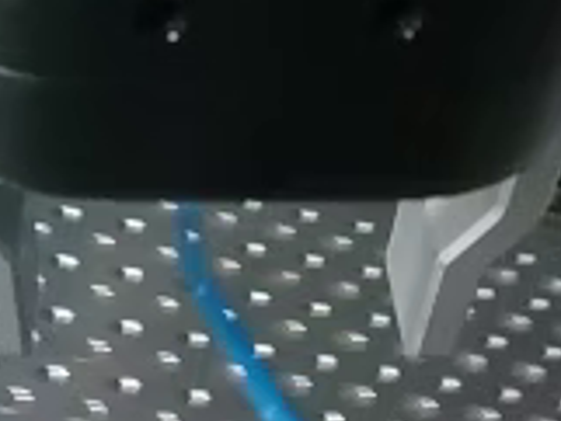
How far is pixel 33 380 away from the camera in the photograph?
270 millimetres

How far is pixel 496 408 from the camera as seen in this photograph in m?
0.33

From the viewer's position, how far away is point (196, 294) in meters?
0.31

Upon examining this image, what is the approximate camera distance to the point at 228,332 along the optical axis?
0.31 m

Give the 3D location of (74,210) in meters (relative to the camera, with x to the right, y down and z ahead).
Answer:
(-0.062, 0.000, 0.317)

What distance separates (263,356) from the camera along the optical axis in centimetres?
30.5

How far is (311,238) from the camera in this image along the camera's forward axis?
0.35 metres

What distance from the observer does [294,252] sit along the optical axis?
1.114 ft

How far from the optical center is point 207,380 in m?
0.29

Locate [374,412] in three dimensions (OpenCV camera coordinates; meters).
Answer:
(0.027, 0.058, 0.307)

